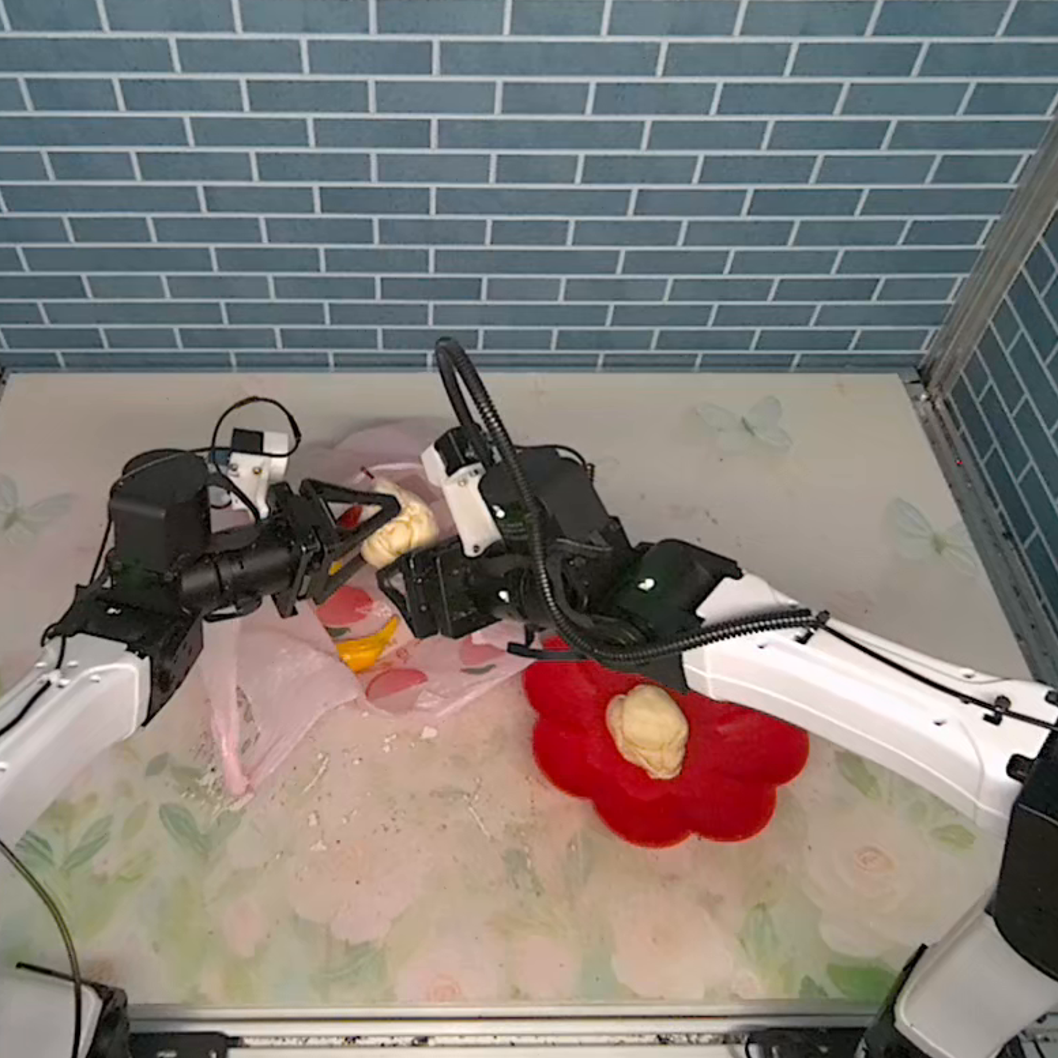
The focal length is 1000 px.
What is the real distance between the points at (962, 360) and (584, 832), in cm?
78.0
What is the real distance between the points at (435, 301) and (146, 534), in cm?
62.0
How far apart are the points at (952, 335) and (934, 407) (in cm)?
9.9
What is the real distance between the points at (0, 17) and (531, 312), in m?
0.632
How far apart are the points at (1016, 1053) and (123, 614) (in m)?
0.746
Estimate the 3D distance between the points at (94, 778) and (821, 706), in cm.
65.7
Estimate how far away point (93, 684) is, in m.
0.582
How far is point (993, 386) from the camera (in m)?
1.178
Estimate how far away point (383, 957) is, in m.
0.813
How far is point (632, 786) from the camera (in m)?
0.901
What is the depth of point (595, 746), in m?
0.920
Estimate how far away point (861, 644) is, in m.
0.530
